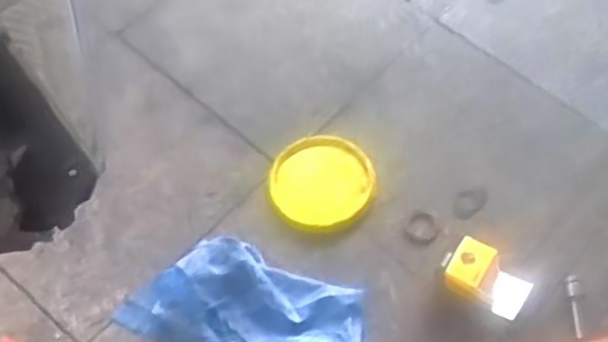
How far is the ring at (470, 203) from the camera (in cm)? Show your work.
Opposite edges: (452, 202), (486, 202)
Real size ≈ 4.0 cm
Apparent size = 486 − 452 = 34 px
Focal length ≈ 720 px
Depth = focal length × real size / apparent size = 720 × 4.0 / 34 = 84.7 cm
